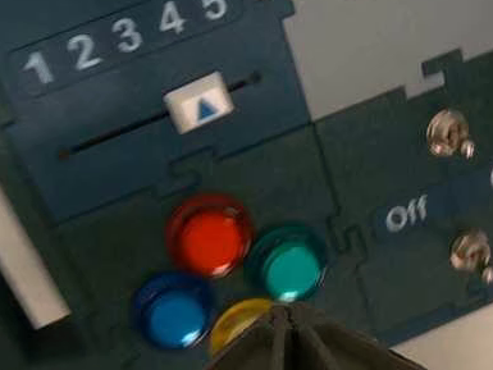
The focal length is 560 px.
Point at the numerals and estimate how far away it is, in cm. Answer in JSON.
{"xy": [128, 33], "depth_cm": 17.7}
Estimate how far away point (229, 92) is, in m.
0.19
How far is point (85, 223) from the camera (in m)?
0.19
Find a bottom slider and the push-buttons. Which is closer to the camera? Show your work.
Bottom slider: at (199, 108), depth ≈ 17.5 cm
Push-buttons: at (211, 237), depth ≈ 19.7 cm
Comparison: 17.5 < 19.7
Closer to the camera: bottom slider
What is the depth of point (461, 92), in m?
0.21
